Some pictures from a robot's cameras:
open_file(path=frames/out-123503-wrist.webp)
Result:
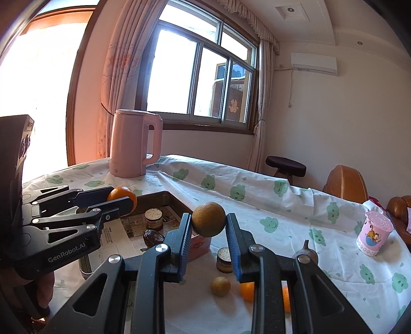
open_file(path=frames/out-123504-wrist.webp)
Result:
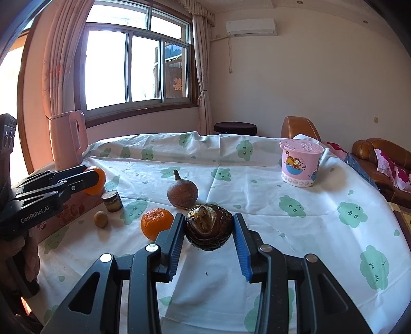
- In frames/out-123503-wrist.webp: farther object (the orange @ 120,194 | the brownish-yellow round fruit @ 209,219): the orange
